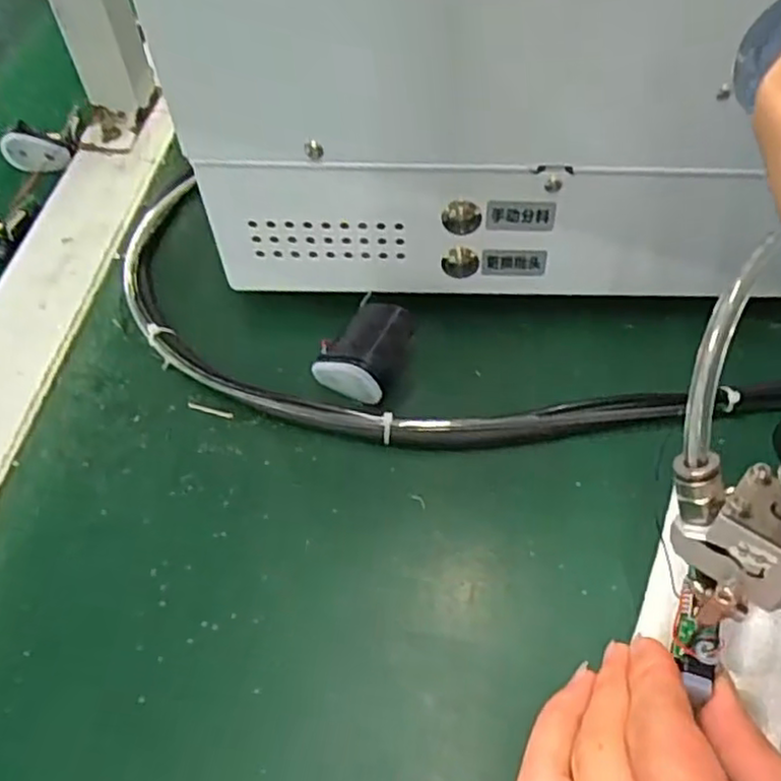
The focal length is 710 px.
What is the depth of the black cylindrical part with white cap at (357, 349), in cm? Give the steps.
Edges: (395, 303), (342, 396)
Real size ≈ 4.9 cm
Size in the image = √((395 − 342)² + (396 − 303)²) = 107 px
Depth = focal length × real size ÷ size in the image = 710 × 4.9 ÷ 107 = 32.5 cm
